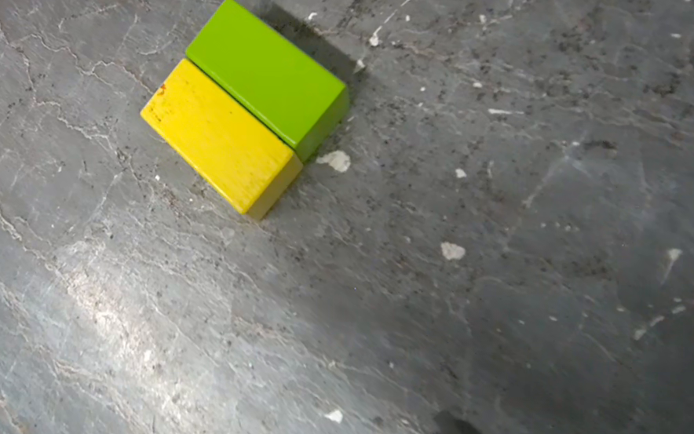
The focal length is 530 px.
**What distance is there between the green brick near (x=260, y=78) and the spot at pixel (x=190, y=239)? No need to be exact. Don't guess: give "skip" if it isn't shown.**
7 centimetres.

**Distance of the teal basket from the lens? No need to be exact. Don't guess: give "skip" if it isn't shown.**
skip

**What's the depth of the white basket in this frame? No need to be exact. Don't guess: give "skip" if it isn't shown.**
skip

**At what distance from the camera does the spot at pixel (x=662, y=249) appear? No need to be exact.**
22 centimetres.

